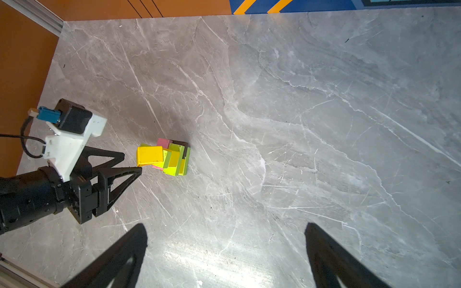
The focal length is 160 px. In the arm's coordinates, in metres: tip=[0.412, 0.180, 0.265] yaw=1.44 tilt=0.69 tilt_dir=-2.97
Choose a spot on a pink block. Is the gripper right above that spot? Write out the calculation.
Pink block: pixel (168, 142)
Where the gripper would land: (253, 189)
Error right in the picture ~ -0.170 m
Error up in the picture ~ 0.091 m
Picture right, in the arm's axes = (cos(yaw), sin(yaw)) = (cos(1.44), sin(1.44)) = (0.130, 0.991)
Picture up, in the arm's axes = (-sin(yaw), cos(yaw)) = (-0.991, 0.130)
Move = error right * picture right + error up * picture up = -0.170 * (0.130, 0.991) + 0.091 * (-0.991, 0.130) = (-0.112, -0.157) m
New position = tip + move = (0.412, 0.180) + (-0.112, -0.157) = (0.300, 0.023) m
Length of the move = sqrt((-0.112)**2 + (-0.157)**2) = 0.193 m
Lined up (within 0.02 m)? 0.193 >= 0.02, so no
